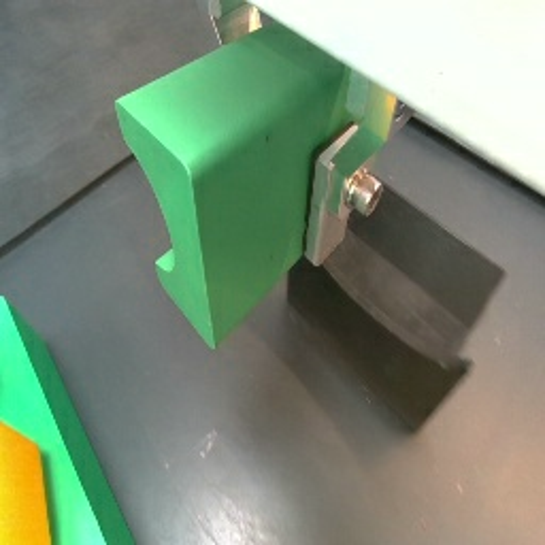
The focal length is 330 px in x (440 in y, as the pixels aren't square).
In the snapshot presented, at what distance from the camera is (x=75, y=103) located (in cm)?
32.3

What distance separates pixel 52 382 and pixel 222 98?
0.201 meters

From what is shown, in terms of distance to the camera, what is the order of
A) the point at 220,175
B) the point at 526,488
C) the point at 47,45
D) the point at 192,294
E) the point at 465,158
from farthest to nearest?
the point at 465,158 → the point at 47,45 → the point at 526,488 → the point at 192,294 → the point at 220,175

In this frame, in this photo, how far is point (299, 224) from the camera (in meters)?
0.134

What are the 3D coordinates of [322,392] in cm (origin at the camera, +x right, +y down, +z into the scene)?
(4.0, 6.3, 23.9)

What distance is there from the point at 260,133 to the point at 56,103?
0.311 meters

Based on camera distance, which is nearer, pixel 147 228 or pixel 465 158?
pixel 147 228

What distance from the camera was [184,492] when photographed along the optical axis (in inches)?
8.32

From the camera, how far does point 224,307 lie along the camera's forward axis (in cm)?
11.9

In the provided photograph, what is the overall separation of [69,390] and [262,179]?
0.218m

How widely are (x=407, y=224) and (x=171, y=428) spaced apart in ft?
0.709

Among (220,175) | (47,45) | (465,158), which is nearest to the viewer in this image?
(220,175)

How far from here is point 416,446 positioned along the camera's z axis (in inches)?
8.68

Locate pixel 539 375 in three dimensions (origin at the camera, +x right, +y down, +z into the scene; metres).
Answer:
(0.198, 0.055, 0.240)

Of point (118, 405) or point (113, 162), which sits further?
point (113, 162)

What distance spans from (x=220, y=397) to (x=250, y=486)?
50 mm

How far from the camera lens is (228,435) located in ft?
0.745

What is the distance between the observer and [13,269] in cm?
29.6

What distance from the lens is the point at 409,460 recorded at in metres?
0.216

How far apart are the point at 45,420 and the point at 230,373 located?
0.380 feet

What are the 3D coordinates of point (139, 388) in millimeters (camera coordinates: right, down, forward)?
(-93, 63, 243)

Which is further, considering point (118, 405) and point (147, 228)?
point (147, 228)

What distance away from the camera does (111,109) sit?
0.340m
